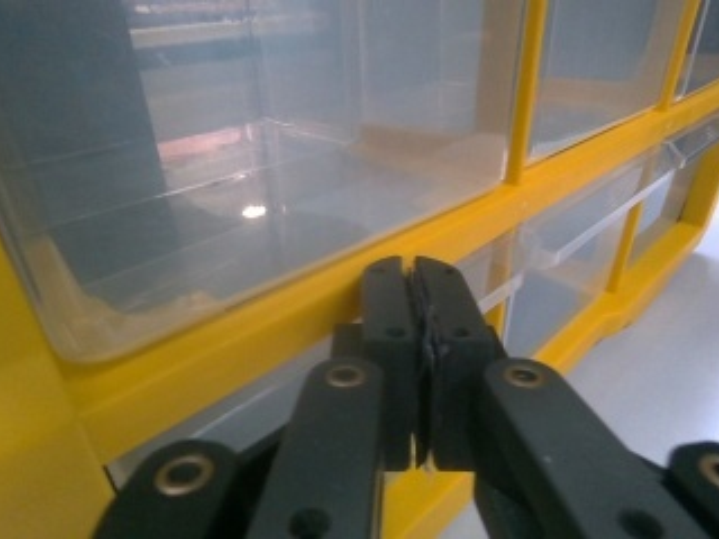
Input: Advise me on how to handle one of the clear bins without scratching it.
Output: Grip the bin gently by its rim or front lip and avoid scraping the hard gripper jaws along the clear plastic.
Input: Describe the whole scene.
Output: A black two-jawed gripper, with its jaws together, points toward a bright yellow frame holding clear, see-through bins. The bins are arranged in an upper and a lower row, and the large one at the upper left shows a bright reflection. A pale floor is visible on the right.
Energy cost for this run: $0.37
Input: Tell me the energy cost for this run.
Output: The energy cost for this run is $0.37.
Input: From the camera, how far is the yellow rail @ (x=252, y=326)? Answer in m. Tell me briefly.
Output: About 0.087 m.
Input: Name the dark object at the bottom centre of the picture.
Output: A black robot gripper
